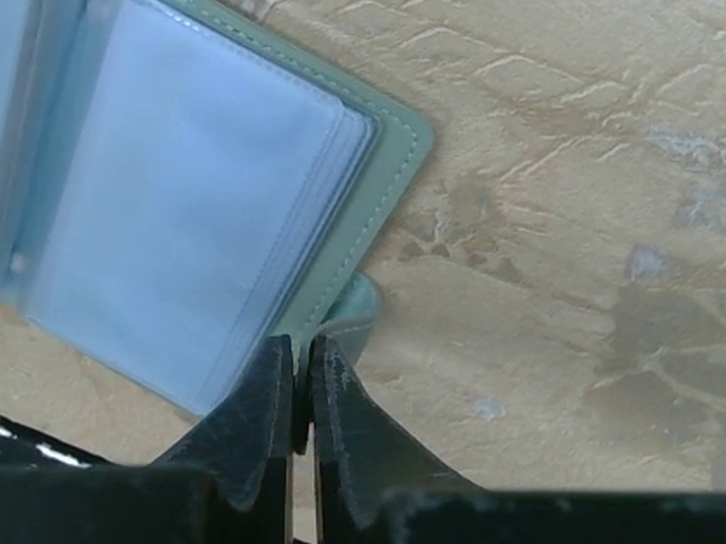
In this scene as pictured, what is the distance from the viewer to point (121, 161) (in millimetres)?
158

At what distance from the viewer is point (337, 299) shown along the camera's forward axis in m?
0.17

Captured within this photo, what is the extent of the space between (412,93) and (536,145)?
0.03m

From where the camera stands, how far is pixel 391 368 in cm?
18.0

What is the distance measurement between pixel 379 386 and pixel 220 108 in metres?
0.08

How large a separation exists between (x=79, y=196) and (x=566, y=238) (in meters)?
0.12

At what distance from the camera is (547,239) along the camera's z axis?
15.9 cm

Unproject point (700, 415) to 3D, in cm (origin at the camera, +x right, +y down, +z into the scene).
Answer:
(8.2, 3.5, 17.3)

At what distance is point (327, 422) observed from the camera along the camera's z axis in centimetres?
9.6

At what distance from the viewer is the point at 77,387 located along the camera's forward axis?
199mm

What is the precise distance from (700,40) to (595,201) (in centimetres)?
3.7

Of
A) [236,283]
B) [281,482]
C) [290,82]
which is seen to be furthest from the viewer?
[236,283]

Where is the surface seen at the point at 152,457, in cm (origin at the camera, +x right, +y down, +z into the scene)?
(-6.5, 5.7, 20.6)

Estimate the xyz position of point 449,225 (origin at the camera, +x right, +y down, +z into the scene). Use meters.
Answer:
(0.020, -0.011, 0.161)

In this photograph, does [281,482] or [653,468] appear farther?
[653,468]

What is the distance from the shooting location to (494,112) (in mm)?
148

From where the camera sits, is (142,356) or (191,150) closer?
(191,150)

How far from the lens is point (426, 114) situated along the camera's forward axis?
15.0 centimetres

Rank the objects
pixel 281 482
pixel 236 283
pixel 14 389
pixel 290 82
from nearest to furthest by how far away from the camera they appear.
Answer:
pixel 281 482
pixel 290 82
pixel 236 283
pixel 14 389

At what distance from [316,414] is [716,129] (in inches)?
4.04

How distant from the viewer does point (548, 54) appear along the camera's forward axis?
0.14 meters

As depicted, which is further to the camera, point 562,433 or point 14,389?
point 14,389
